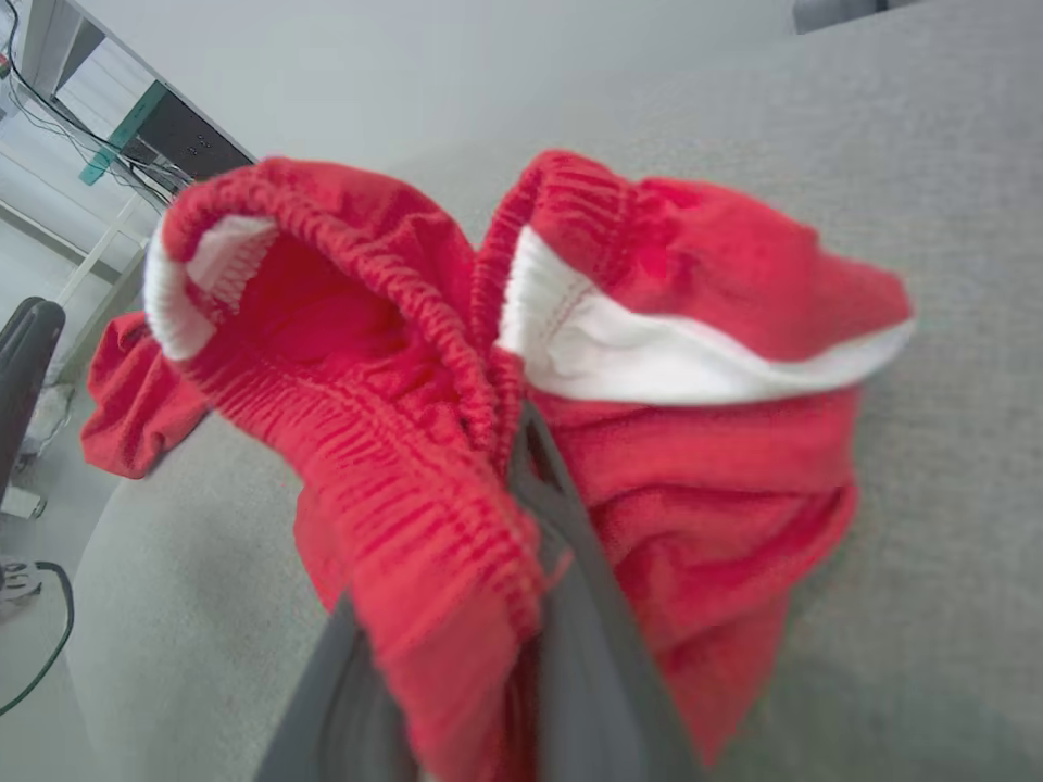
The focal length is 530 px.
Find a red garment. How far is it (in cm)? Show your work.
Position in the image: (151, 405)
Endpoints: (93, 357), (161, 453)
Apparent size = √((161 − 93)² + (453 − 357)²) = 118 px
Physical size ≈ 9.2 cm
Distance from the camera = focal length × physical size / apparent size = 530 × 9.2 / 118 = 41.3 cm
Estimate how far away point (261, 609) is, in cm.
24.5
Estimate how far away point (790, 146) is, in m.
0.198
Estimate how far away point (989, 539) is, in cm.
10.5
